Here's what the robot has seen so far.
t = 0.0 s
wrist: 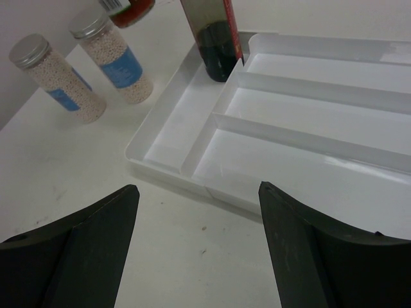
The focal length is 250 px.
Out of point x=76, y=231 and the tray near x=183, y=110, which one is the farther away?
The farther one is the tray near x=183, y=110.
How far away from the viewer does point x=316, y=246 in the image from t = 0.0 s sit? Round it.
The camera is 0.07 meters from point x=316, y=246 in the image from t = 0.0 s.
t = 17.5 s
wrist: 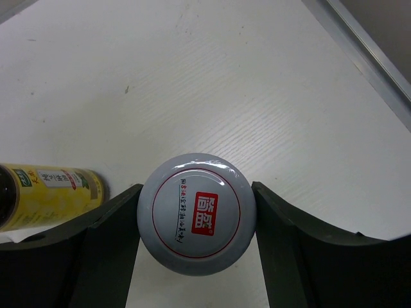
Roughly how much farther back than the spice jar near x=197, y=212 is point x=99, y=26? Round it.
0.13 meters.
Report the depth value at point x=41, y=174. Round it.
It's roughly 0.15 meters from the lens.
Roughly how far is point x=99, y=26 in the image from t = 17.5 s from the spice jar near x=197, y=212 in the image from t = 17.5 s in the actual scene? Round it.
Roughly 0.23 meters in a straight line.
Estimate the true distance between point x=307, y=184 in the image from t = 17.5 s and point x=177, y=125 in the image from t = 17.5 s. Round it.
Looks like 0.13 meters.
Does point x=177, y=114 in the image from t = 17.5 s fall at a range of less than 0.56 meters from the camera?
yes
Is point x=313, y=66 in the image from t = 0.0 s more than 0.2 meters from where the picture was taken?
yes
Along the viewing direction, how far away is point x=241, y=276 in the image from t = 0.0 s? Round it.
The camera is 0.27 meters from point x=241, y=276 in the image from t = 0.0 s.
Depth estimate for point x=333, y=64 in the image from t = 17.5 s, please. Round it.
About 0.23 meters from the camera.
